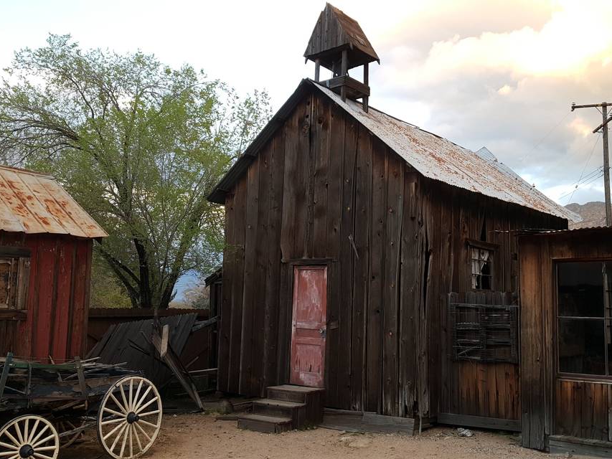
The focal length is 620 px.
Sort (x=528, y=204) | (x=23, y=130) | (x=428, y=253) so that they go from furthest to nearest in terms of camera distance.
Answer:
1. (x=23, y=130)
2. (x=528, y=204)
3. (x=428, y=253)

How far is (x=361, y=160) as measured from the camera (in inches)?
471

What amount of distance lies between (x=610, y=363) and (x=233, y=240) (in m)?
8.00

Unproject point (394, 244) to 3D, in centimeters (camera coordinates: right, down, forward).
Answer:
(161, 28, 1130)

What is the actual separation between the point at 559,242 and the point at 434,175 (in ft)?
8.24

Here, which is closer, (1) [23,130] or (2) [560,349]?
(2) [560,349]

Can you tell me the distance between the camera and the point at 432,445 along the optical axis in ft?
32.0

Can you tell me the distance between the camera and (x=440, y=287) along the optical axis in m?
11.4

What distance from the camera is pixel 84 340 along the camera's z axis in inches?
421

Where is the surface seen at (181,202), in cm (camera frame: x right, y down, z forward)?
(-300, -65, 1504)

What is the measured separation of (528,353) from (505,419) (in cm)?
140

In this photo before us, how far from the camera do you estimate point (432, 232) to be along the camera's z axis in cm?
1133

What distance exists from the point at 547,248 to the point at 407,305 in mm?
2600

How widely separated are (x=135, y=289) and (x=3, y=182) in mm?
7870

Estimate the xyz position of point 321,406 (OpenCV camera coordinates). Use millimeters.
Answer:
(293, 3277, 11559)

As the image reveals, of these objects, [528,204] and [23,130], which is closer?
[528,204]

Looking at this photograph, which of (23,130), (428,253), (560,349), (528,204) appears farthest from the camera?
(23,130)

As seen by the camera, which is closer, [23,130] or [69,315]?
[69,315]

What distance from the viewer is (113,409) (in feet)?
31.0

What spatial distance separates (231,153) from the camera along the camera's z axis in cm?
1747

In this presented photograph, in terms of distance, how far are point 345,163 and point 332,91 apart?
108 inches

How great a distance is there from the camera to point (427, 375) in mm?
10814

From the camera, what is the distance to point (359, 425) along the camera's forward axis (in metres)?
11.1
